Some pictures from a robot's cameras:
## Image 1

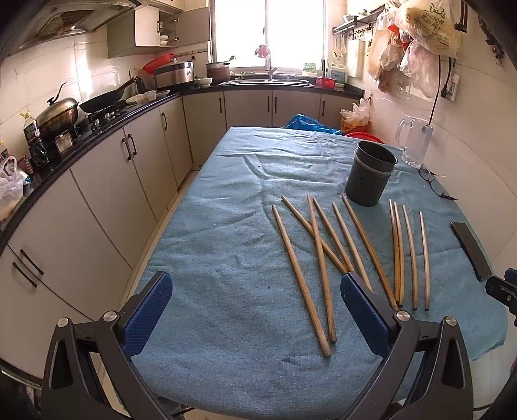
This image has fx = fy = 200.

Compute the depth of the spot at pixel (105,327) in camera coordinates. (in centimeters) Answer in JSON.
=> {"answer_cm": 5.3}
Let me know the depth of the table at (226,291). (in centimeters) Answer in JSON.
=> {"answer_cm": 21.9}
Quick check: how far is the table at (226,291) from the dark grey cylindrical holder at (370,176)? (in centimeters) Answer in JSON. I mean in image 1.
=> {"answer_cm": 28.7}
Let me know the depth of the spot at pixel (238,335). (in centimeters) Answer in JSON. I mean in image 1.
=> {"answer_cm": 18.0}
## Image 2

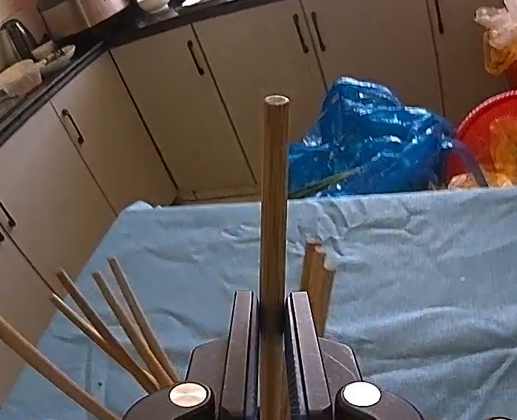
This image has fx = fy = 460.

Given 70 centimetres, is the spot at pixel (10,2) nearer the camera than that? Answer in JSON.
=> {"answer": false}
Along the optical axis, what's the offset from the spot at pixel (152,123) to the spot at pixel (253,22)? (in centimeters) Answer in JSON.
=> {"answer_cm": -37.5}
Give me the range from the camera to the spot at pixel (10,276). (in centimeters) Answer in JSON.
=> {"answer_cm": 110.3}
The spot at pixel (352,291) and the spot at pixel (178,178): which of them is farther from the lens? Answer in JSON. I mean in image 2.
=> {"answer": "spot at pixel (178,178)"}
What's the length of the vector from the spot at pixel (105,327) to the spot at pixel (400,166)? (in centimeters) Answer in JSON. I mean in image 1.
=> {"answer_cm": 67.1}
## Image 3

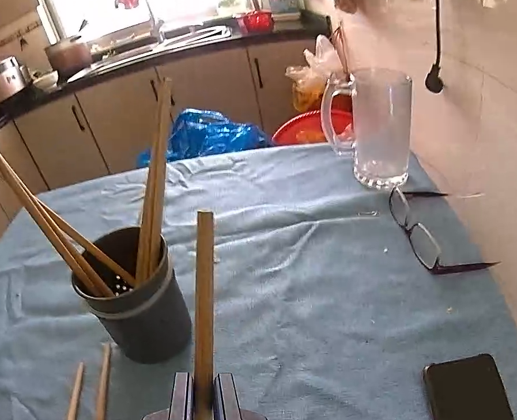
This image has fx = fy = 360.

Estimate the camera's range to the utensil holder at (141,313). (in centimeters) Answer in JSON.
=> {"answer_cm": 24.7}
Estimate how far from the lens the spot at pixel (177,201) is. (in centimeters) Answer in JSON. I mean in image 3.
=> {"answer_cm": 50.0}
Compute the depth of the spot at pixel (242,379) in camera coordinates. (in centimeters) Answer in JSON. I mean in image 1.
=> {"answer_cm": 14.3}
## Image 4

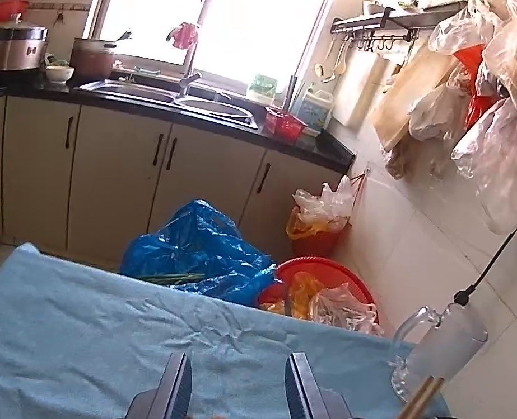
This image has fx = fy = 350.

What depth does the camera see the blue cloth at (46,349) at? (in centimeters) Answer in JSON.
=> {"answer_cm": 30.0}
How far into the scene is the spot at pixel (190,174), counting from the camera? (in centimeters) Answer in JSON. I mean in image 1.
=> {"answer_cm": 176.7}
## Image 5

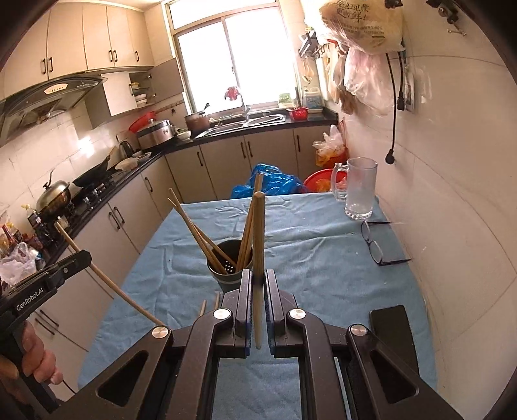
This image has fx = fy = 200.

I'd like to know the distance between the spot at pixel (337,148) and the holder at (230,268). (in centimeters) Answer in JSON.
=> {"answer_cm": 108.0}
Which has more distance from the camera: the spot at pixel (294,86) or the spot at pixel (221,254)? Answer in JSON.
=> {"answer": "spot at pixel (294,86)"}
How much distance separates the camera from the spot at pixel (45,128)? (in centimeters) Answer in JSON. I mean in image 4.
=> {"answer_cm": 116.5}
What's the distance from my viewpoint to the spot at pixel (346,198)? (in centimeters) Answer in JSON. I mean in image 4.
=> {"answer_cm": 114.7}
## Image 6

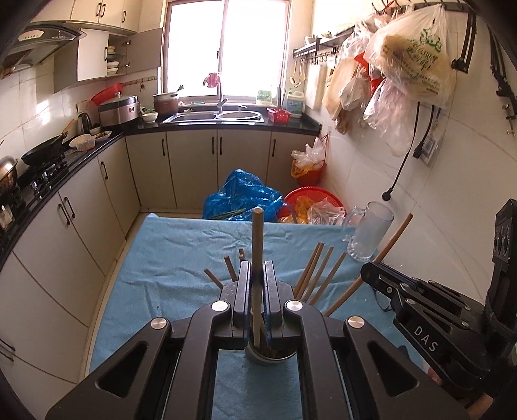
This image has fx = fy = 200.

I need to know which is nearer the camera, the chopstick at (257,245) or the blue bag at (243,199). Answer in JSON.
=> {"answer": "chopstick"}
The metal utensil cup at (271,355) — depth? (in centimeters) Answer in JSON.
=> {"answer_cm": 22.3}
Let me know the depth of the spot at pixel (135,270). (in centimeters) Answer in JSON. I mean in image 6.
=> {"answer_cm": 39.5}
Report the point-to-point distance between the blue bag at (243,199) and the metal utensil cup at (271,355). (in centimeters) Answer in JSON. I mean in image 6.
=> {"answer_cm": 71.3}
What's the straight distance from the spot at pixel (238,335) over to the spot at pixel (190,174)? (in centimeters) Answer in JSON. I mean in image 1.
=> {"answer_cm": 177.3}
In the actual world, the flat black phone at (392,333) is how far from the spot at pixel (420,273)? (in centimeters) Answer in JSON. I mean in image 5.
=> {"answer_cm": 33.2}
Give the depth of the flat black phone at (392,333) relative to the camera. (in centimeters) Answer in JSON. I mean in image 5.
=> {"answer_cm": 23.4}
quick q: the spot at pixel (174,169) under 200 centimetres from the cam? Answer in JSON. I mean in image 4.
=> {"answer": true}
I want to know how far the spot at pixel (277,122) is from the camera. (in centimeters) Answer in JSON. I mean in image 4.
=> {"answer_cm": 139.2}
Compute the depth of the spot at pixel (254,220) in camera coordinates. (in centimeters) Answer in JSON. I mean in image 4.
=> {"answer_cm": 143.8}
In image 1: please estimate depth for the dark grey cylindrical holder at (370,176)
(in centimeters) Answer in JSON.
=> {"answer_cm": 29.6}
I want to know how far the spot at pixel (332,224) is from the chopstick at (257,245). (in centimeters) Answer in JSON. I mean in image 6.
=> {"answer_cm": 80.6}
